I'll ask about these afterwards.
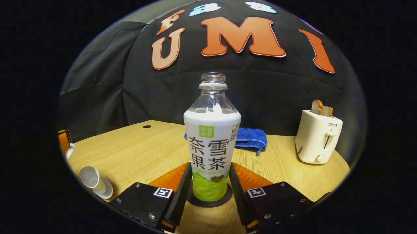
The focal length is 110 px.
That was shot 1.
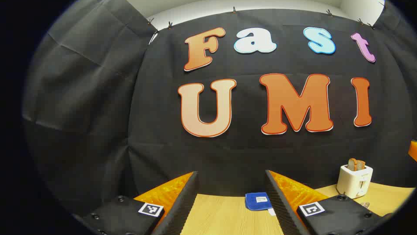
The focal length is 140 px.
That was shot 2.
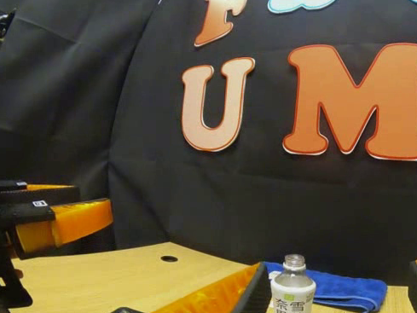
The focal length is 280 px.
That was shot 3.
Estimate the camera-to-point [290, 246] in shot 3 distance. 653 millimeters.
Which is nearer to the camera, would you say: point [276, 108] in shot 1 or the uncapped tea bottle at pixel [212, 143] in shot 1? The uncapped tea bottle at pixel [212, 143] in shot 1.
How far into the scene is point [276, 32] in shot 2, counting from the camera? 630 millimeters.
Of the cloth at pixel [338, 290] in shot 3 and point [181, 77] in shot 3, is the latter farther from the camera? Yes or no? Yes.
